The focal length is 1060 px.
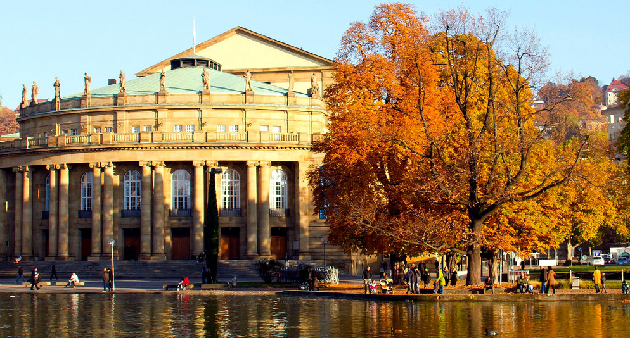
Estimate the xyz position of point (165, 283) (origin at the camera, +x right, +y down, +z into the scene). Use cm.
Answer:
(-1027, 784, 7258)

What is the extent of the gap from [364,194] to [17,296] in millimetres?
20098

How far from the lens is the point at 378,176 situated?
51.5m

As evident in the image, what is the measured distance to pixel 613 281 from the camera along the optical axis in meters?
54.4

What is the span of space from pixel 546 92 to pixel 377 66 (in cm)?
1145

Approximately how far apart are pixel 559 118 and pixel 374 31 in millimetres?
11077

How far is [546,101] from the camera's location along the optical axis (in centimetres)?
6045

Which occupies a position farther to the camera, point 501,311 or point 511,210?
point 511,210

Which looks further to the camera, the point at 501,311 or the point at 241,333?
the point at 501,311

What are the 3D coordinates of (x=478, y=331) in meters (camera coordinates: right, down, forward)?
(4.69, 4.68, 30.57)

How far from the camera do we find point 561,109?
60219mm

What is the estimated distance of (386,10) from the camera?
52.0 meters

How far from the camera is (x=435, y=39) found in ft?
163

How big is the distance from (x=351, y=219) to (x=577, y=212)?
16.7 metres

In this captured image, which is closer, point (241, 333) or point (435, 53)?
point (241, 333)

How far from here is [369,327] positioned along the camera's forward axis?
32990 millimetres

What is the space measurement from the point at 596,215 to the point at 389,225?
709 inches

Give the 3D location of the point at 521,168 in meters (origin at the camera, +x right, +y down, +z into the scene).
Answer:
(8.65, -0.04, 44.90)

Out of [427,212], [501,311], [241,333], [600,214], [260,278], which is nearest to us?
[241,333]

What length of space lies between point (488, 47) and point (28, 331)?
24.1 m

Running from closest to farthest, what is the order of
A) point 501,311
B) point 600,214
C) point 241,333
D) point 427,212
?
point 241,333, point 501,311, point 427,212, point 600,214

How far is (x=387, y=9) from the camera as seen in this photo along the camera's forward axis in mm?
52042

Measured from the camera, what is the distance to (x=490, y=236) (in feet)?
158
